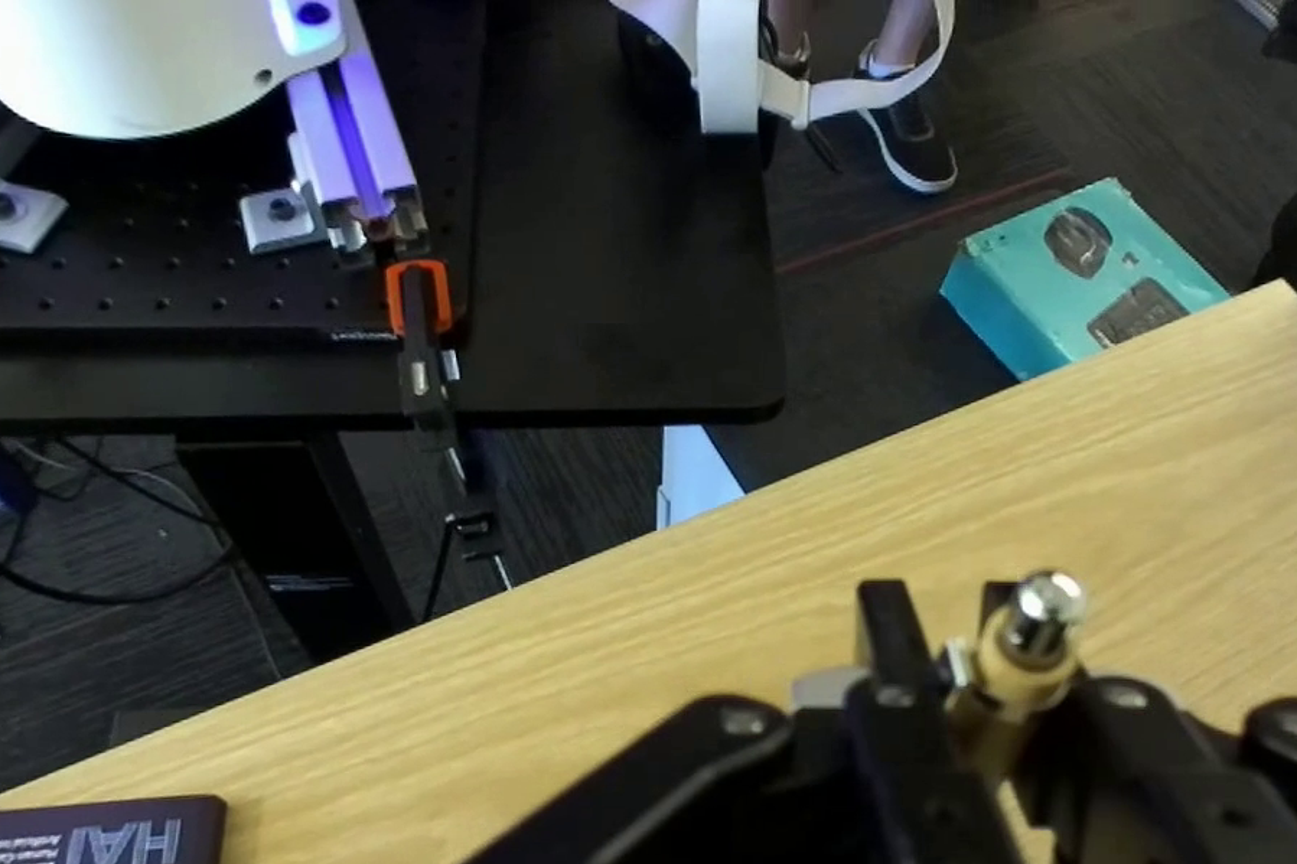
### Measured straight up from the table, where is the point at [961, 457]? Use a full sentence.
Measured up from the table, the point at [961, 457] is at 0 mm.

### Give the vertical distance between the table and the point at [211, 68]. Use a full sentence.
The point at [211, 68] is 71 mm above the table.

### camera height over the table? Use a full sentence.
The lens's height over the table is 433 mm.

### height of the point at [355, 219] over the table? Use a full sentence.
Measured up from the table, the point at [355, 219] is at 39 mm.

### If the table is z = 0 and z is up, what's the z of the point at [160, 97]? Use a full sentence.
Measured up from the table, the point at [160, 97] is at 67 mm.

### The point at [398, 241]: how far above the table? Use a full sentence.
Measured up from the table, the point at [398, 241] is at 21 mm.

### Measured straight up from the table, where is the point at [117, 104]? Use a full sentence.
Measured up from the table, the point at [117, 104] is at 66 mm.

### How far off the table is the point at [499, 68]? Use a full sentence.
The point at [499, 68] is 0 mm above the table.

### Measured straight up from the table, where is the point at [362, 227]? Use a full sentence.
Measured up from the table, the point at [362, 227] is at 35 mm.

